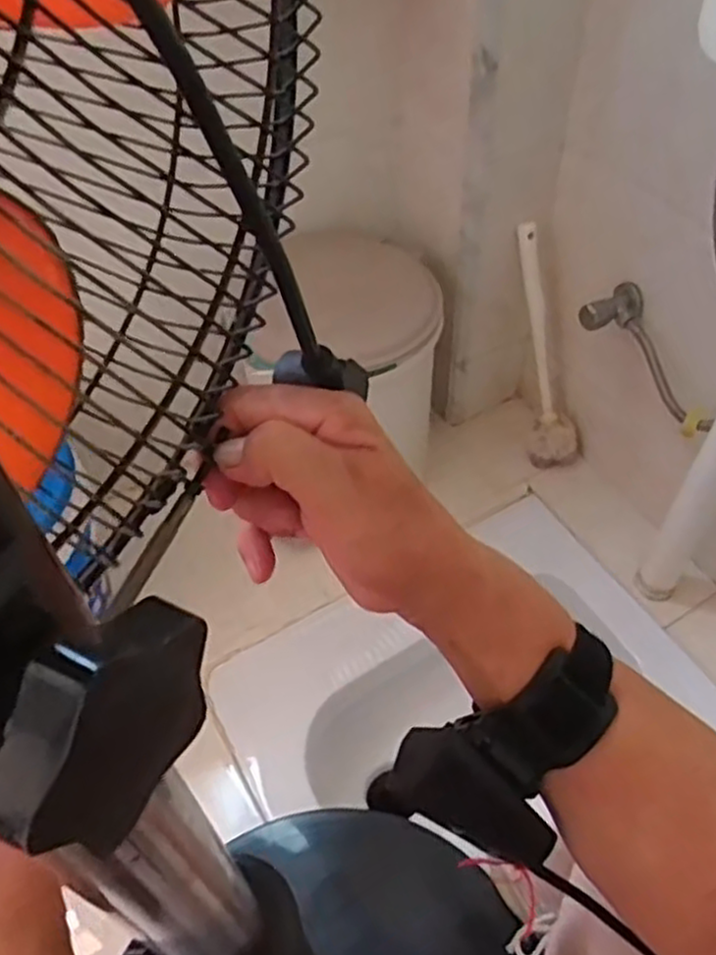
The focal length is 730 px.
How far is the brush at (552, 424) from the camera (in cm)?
106.9
